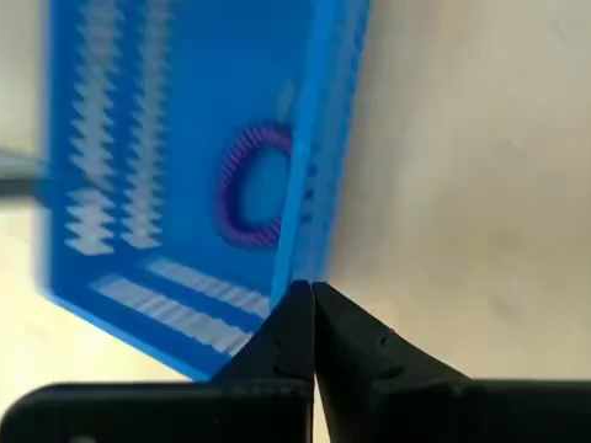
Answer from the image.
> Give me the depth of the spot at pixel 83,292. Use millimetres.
166 millimetres
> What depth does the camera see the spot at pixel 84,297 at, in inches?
6.4 inches
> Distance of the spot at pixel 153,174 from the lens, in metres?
0.187 metres
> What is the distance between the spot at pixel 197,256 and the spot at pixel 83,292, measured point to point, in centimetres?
5.1 centimetres
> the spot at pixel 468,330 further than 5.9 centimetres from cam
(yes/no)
yes
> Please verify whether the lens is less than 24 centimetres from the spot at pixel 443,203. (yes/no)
yes
